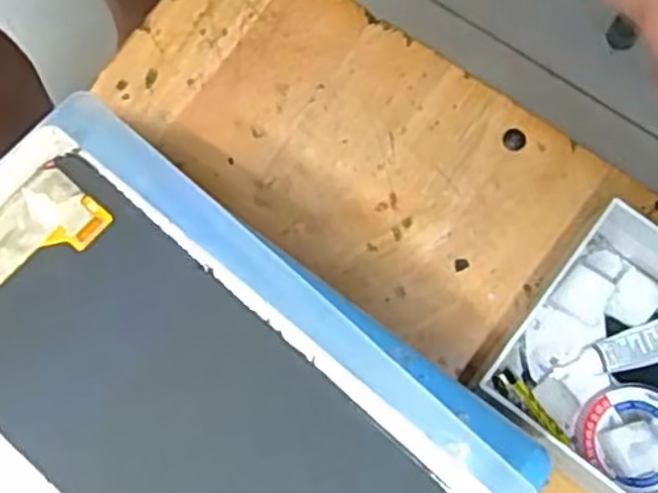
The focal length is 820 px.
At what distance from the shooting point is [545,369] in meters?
0.370

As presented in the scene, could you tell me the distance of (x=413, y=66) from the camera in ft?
1.346

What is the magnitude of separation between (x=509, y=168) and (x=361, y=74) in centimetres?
8.6

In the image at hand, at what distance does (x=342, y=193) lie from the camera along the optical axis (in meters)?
0.394

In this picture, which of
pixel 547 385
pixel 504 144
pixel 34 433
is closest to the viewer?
pixel 34 433

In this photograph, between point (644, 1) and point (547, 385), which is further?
point (547, 385)

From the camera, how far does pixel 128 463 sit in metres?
0.228

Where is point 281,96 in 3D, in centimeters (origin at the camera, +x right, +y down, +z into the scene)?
(-2.4, -7.4, 40.4)

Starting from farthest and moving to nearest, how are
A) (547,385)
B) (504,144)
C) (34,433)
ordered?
1. (504,144)
2. (547,385)
3. (34,433)

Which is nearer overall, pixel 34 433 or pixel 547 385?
pixel 34 433

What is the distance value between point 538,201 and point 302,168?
0.115 meters

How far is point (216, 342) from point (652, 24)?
6.08 inches

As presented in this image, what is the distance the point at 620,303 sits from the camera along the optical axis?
0.366 meters

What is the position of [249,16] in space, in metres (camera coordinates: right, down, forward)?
(-0.040, -0.117, 0.415)

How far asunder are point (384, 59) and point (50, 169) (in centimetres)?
21.0

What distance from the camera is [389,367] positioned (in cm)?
23.9

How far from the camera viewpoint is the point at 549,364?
37.1cm

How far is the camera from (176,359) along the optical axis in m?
0.237

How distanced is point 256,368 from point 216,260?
35mm

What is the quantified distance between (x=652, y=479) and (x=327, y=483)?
189 millimetres

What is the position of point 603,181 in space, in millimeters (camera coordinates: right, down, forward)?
(133, -32, 397)

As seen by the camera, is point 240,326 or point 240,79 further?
point 240,79

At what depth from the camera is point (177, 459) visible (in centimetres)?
22.9
